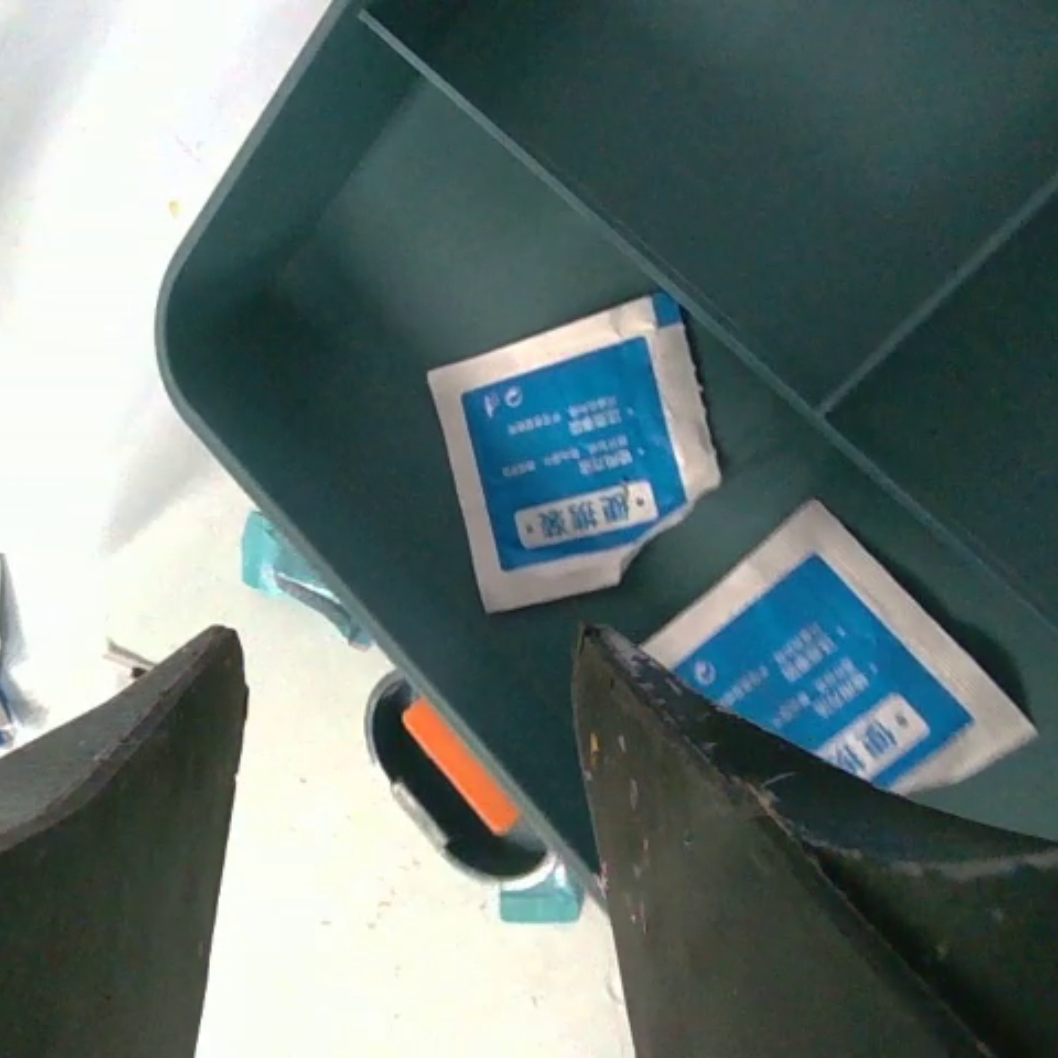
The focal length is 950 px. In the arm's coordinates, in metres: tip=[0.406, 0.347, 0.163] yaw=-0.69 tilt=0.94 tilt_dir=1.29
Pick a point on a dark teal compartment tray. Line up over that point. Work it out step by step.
Dark teal compartment tray: pixel (977, 208)
Where the gripper would land: (506, 612)
Gap right in the picture ≈ 0.078 m
Gap up in the picture ≈ 0.066 m
Picture right, in the arm's axes = (cos(yaw), sin(yaw)) = (cos(-0.69), sin(-0.69)) = (0.771, -0.637)
Picture up, in the arm's axes = (-sin(yaw), cos(yaw)) = (0.637, 0.771)
Move = gap right · picture right + gap up · picture up = 0.078 · (0.771, -0.637) + 0.066 · (0.637, 0.771) = (0.102, 0.001) m
New position = tip + move = (0.406, 0.347) + (0.102, 0.001) = (0.508, 0.348) m
Length of the move = √(0.102² + 0.001²) = 0.102 m
Lined up before the move (within 0.02 m)? 0.102 ≥ 0.02, so no
